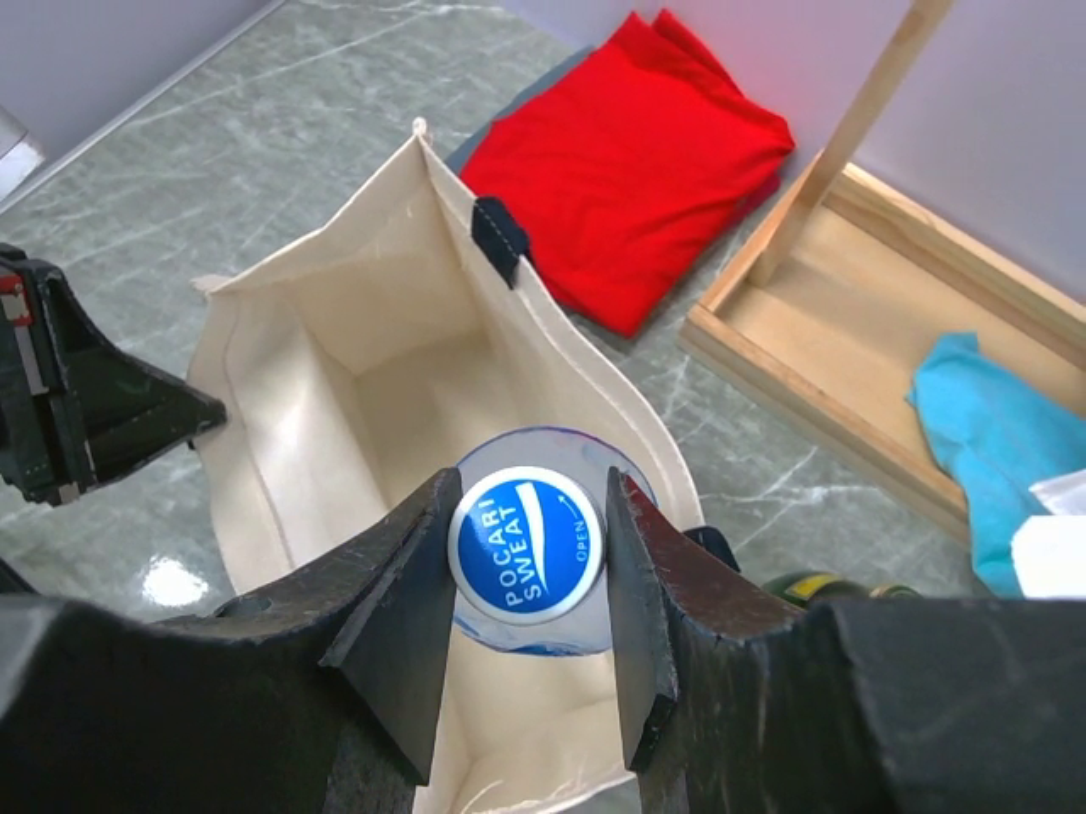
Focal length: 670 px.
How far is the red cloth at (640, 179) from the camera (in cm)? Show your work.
Actual size ≈ 21.2 cm
Endpoints: (550, 90), (707, 245)
Size in the image = √((707 - 550)² + (245 - 90)²) = 221 px
Depth = focal length · actual size / size in the image = 670 · 21.2 / 221 = 64.3 cm
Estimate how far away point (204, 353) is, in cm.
34.8
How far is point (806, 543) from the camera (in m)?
0.545
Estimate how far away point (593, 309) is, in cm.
57.5
